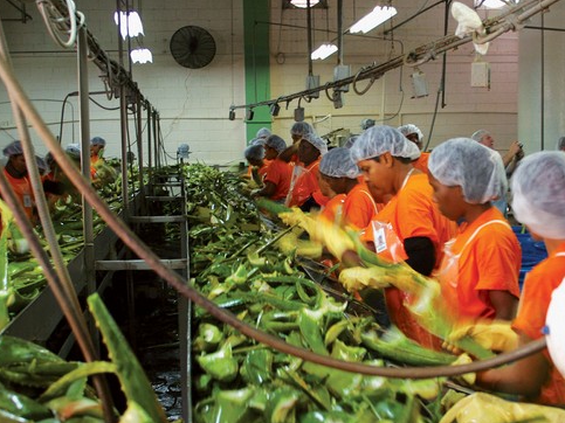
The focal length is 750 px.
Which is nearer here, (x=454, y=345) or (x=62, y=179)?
(x=454, y=345)

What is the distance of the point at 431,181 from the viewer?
3037mm

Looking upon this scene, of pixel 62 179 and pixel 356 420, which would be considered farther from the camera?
pixel 62 179

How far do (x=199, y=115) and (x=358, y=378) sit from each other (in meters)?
15.3

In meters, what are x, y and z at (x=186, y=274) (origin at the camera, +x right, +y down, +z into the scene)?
(-0.44, 0.29, 3.45)

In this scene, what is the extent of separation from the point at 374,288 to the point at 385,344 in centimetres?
89

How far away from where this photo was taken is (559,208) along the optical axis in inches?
83.9

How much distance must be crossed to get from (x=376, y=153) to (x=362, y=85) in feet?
45.0

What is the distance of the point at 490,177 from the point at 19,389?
1.94 m

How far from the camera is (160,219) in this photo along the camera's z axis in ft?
19.4

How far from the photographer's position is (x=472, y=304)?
8.42 ft

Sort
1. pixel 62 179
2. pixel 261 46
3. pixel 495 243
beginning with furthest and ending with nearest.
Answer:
pixel 261 46, pixel 62 179, pixel 495 243

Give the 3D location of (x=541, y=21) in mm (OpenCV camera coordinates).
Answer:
(3755, -2765, 10695)

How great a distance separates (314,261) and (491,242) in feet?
5.12

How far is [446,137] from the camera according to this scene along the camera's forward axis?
677 inches

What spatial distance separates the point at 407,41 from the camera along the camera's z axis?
16.9m

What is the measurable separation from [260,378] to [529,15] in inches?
123

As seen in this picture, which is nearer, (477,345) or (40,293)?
(477,345)

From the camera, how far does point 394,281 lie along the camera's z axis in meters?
2.74

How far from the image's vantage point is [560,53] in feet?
34.9

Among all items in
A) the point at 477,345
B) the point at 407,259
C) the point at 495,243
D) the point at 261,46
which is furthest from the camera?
the point at 261,46

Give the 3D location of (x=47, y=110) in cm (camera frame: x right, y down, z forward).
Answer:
(-485, -209, 1599)

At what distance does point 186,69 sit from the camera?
16634 mm
